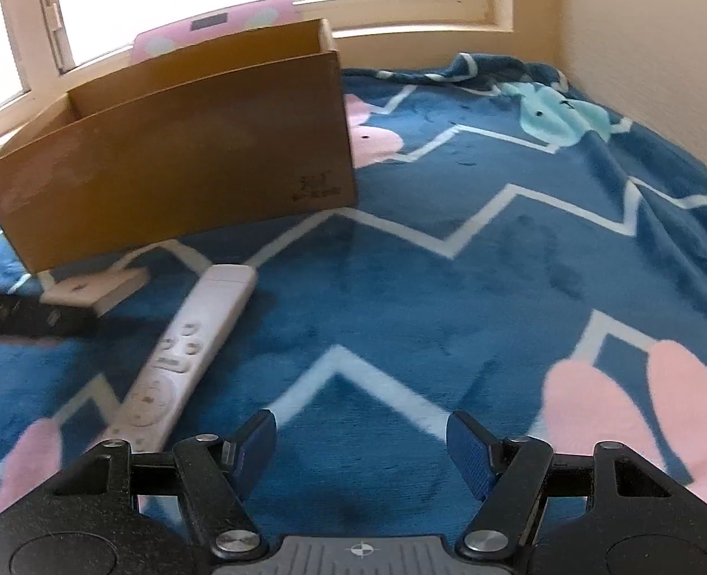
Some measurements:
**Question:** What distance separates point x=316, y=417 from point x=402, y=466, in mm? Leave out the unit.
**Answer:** 49

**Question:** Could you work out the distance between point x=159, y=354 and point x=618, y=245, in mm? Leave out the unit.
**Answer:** 317

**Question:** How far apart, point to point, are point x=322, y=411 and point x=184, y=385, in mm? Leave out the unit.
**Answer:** 74

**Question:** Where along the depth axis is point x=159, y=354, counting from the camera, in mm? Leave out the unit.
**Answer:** 220

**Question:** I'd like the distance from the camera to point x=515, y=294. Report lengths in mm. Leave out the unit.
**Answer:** 244

